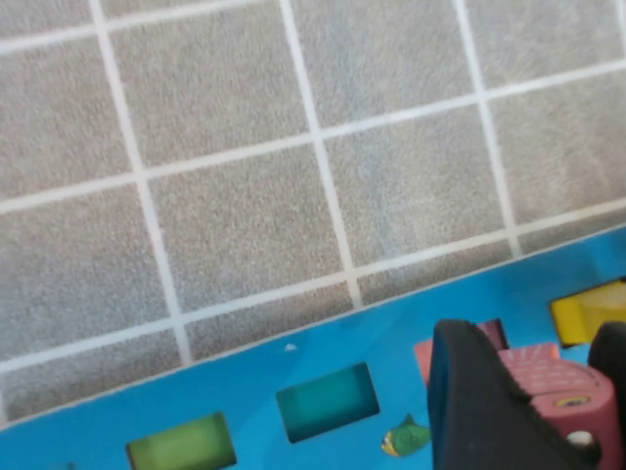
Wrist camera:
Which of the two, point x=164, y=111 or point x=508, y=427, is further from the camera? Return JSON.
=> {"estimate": "point x=164, y=111"}
